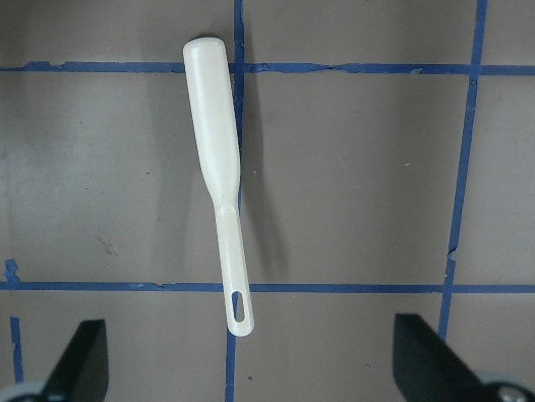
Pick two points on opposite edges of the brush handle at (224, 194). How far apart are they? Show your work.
Physical size: about 28.3 cm
Endpoints: (202, 38), (245, 334)
Size in the image = sqrt((245 - 202)^2 + (334 - 38)^2) = 299 px
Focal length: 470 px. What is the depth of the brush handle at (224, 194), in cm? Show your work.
Depth = focal length * physical size / size in the image = 470 * 28.3 / 299 = 44.5 cm
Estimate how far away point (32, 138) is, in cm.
49.0
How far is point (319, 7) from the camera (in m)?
0.463
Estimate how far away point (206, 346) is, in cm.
53.8
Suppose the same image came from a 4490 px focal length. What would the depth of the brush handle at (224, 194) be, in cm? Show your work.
Depth = focal length * physical size / size in the image = 4490 * 28.3 / 299 = 425.0 cm
